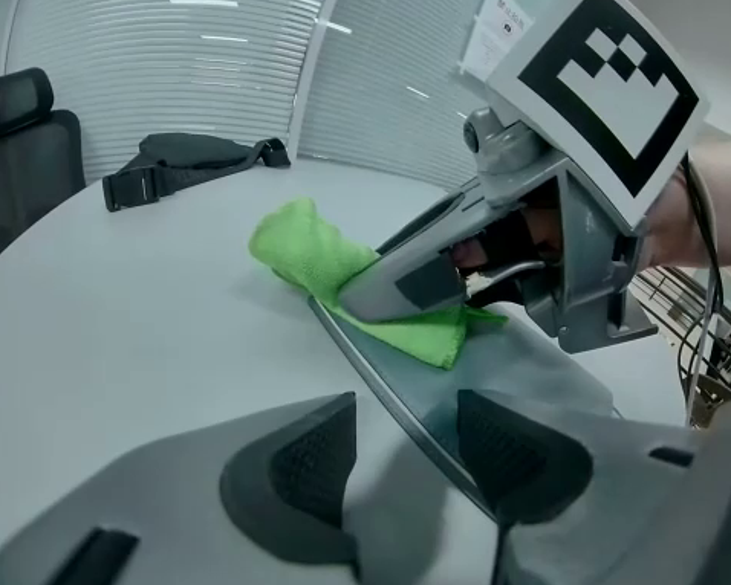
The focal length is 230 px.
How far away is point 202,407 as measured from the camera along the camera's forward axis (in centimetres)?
9.4

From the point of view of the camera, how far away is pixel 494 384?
4.73 inches

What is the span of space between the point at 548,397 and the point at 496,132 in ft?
0.502

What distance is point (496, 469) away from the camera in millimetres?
47

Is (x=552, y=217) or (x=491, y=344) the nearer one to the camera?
(x=552, y=217)

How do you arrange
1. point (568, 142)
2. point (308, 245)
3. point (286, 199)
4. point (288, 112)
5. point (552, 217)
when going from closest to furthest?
point (568, 142)
point (552, 217)
point (308, 245)
point (286, 199)
point (288, 112)

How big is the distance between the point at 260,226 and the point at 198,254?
9.4cm

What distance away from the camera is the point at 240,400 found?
0.102 m

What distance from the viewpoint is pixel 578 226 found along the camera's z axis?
0.064 metres

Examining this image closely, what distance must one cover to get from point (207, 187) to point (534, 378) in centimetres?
48.0

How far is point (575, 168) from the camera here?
0.055 metres

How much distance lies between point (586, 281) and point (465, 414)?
7.9cm

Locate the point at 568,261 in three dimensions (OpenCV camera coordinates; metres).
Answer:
(0.082, -0.012, 0.072)

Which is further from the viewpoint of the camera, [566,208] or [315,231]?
[315,231]

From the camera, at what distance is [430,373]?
0.402 ft

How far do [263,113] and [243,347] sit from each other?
75.4cm

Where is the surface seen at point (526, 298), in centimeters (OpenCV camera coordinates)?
(9.4, 0.4, 11.4)

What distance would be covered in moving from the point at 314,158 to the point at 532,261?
32.02 inches

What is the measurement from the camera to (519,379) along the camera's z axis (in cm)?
12.5

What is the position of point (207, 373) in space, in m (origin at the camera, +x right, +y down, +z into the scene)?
(-0.083, 0.042, 0.108)

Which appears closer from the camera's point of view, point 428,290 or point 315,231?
point 428,290

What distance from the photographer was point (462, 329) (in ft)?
0.457

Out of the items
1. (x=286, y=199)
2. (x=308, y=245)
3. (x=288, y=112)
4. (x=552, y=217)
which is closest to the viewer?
(x=552, y=217)
